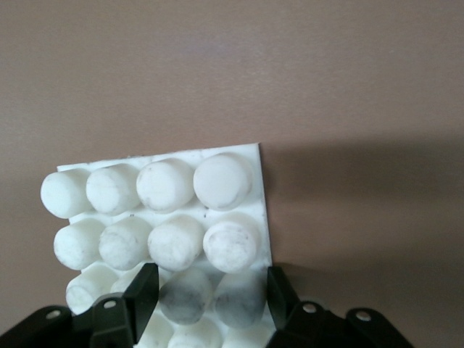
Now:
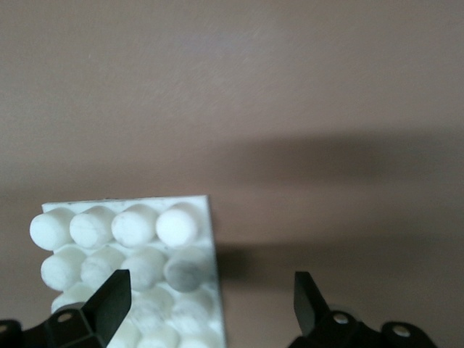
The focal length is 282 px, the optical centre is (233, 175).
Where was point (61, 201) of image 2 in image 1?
[78, 163]
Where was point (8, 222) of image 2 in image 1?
[22, 193]
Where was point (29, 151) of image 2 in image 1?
[43, 104]
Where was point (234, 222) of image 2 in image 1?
[295, 177]
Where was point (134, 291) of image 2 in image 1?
[165, 271]
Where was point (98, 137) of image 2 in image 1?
[121, 77]
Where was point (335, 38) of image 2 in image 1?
out of view
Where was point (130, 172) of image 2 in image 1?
[159, 120]
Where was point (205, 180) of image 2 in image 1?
[255, 122]
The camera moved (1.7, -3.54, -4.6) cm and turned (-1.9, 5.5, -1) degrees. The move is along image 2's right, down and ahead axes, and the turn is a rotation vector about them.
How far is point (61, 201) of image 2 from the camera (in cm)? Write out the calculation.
Same point in image 1: (78, 163)
Lens distortion: small
Without the rotation = (78, 163) rotated by (1.9, -5.5, 1) degrees = (41, 149)
Shift in y = 149 − 201 = -52 px
Pixels from centre = 149 − 175 = -26 px
Depth = (focal length × move down − pixels from centre × move ahead) ÷ shift = (282 × (-3.54) − (-26) × (-4.6)) ÷ (-52) = (-998.28 − 119.6) ÷ (-52) = -1117.88 ÷ (-52) = 21.5 cm
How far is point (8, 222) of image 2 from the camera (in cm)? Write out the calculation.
Same point in image 1: (22, 193)
Lens distortion: small
Without the rotation = (22, 193) rotated by (1.9, -5.5, 1) degrees = (-24, 180)
Shift in y = 180 − 222 = -42 px
Pixels from centre = 180 − 175 = 5 px
Depth = (focal length × move down − pixels from centre × move ahead) ÷ shift = (282 × (-3.54) − 5 × (-4.6)) ÷ (-42) = (-998.28 − (-23)) ÷ (-42) = -975.28 ÷ (-42) = 23.2 cm
